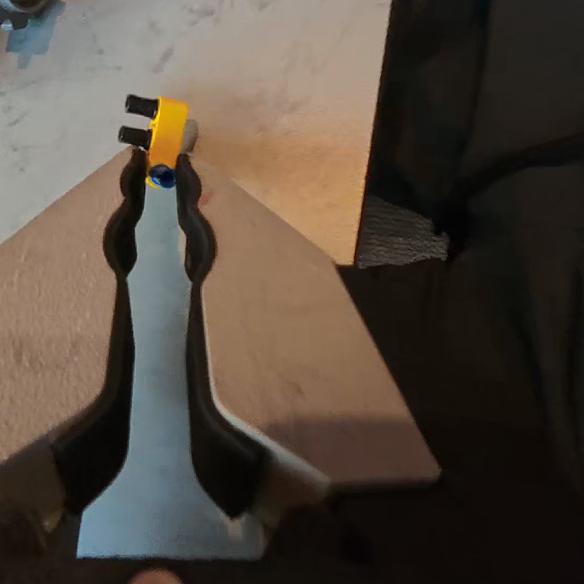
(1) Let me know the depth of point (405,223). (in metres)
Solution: About 0.348m from the camera.
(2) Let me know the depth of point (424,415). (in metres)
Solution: About 0.079m from the camera.
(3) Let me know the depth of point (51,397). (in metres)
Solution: About 0.070m from the camera.
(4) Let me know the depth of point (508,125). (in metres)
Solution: About 0.260m from the camera.
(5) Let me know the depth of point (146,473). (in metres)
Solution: About 0.145m from the camera.
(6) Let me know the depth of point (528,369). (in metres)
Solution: About 0.243m from the camera.
